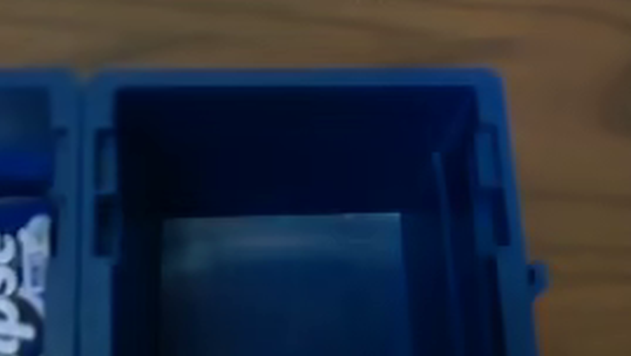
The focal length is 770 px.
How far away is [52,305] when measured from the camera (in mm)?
160

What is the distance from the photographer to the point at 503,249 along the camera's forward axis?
176mm

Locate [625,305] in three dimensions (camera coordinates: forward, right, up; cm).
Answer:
(26.2, 10.8, -4.5)

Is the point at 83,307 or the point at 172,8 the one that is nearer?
the point at 83,307

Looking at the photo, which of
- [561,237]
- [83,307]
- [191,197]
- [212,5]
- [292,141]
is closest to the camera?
[83,307]

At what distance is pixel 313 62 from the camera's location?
0.941 ft

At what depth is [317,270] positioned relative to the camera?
0.25 m

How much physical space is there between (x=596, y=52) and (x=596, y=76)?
0.41 inches

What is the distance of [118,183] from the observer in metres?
0.17

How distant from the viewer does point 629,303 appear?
26.3 centimetres

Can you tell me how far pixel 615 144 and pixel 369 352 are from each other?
0.12m

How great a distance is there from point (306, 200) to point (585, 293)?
0.10 metres

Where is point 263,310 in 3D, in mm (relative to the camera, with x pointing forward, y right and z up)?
(243, -16, -43)

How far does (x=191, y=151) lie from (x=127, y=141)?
0.02 m

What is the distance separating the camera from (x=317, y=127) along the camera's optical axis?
204 mm

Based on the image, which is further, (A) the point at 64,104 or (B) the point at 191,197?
(B) the point at 191,197

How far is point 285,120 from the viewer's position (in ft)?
0.66

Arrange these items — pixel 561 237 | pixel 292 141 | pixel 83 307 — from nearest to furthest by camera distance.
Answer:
pixel 83 307
pixel 292 141
pixel 561 237

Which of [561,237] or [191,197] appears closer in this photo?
[191,197]

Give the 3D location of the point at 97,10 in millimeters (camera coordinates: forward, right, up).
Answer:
(285, -78, 59)

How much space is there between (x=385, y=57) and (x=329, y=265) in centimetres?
8.6

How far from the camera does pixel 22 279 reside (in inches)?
8.25

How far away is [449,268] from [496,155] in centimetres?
3.8
